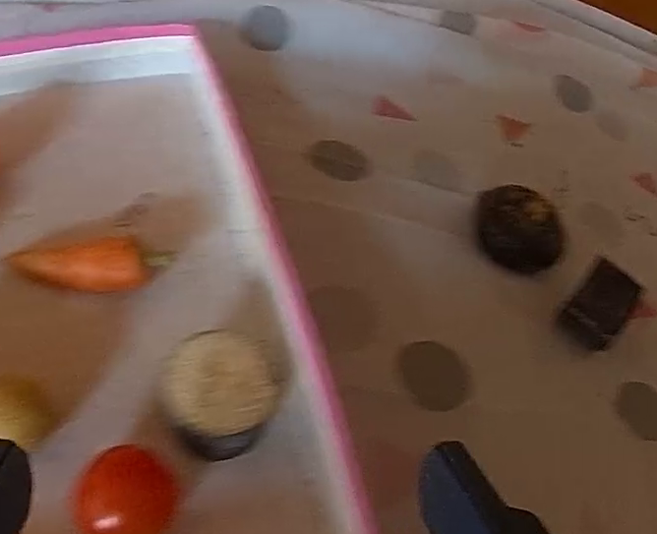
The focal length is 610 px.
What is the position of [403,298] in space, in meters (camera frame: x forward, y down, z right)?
(0.246, 0.013, 0.031)

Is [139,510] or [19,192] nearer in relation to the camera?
[139,510]

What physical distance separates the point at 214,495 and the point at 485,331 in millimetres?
129

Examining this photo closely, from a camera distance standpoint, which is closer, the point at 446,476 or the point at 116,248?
the point at 446,476

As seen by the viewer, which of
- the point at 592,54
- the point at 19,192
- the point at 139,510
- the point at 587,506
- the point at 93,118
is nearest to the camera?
the point at 139,510

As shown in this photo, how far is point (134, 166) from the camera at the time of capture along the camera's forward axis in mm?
260

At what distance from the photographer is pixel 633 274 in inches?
11.73

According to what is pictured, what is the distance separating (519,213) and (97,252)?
7.12 inches

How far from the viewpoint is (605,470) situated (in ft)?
0.69

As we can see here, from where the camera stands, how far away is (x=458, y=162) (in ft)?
1.05

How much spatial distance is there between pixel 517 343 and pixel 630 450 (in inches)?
2.68

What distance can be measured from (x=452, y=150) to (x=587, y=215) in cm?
8.6

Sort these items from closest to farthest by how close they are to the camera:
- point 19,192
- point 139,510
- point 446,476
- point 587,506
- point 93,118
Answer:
point 446,476 < point 139,510 < point 587,506 < point 19,192 < point 93,118

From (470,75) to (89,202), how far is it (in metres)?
0.26

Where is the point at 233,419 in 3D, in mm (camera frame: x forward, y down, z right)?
(168, 44, -27)

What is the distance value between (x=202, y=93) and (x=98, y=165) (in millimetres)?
69

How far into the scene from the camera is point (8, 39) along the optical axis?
301 millimetres

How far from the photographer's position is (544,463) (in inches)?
8.21

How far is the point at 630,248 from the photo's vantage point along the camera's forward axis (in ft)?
1.03

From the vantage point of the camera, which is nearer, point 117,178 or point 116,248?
point 116,248

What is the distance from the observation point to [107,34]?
0.951ft

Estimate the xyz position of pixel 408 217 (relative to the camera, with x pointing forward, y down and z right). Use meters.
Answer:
(0.278, -0.023, 0.037)

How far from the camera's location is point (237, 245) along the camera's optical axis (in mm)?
241
